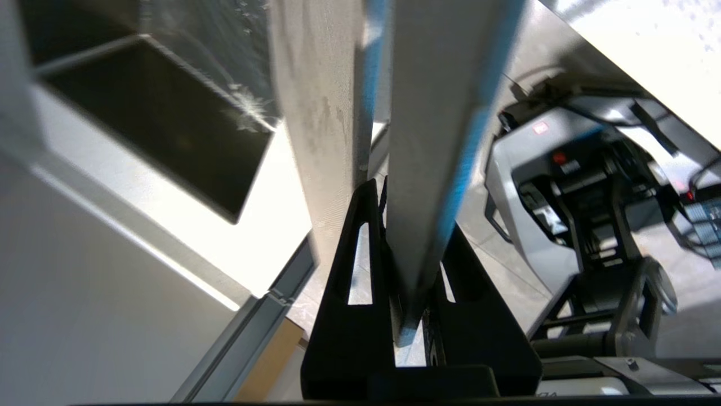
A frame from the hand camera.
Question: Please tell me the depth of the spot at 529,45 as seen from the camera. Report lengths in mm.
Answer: 1006 mm

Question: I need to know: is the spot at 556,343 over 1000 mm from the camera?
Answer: Nope

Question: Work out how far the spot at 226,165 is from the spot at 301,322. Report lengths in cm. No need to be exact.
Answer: 214 cm

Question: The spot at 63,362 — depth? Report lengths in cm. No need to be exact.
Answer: 55 cm

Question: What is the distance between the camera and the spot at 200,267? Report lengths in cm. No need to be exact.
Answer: 70 cm

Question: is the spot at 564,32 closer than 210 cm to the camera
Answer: Yep

